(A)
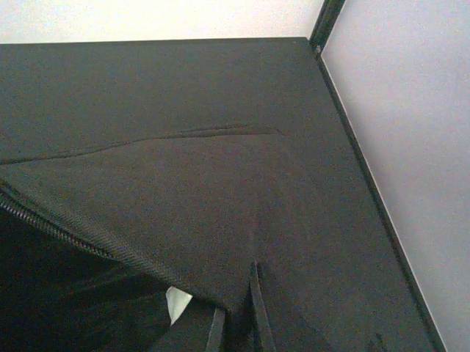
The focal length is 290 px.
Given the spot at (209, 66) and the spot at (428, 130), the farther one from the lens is the spot at (209, 66).
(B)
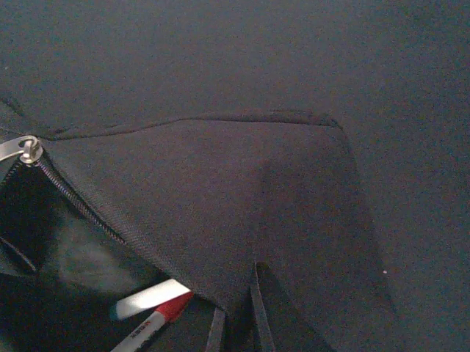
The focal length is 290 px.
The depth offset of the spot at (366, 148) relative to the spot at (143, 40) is -10.0 centimeters.
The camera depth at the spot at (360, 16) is 46.7 centimeters.
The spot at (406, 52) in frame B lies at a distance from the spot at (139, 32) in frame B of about 43.5 centimeters.
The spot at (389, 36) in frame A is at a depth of 46.7 centimeters.
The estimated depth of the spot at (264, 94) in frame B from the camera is 42.8 centimeters.
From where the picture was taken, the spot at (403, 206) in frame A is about 47.1 centimeters away.
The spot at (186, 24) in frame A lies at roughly 59.0 centimeters from the camera.
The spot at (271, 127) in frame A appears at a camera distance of 50.8 centimeters.
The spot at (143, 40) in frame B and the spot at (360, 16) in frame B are 36.3 centimeters apart.
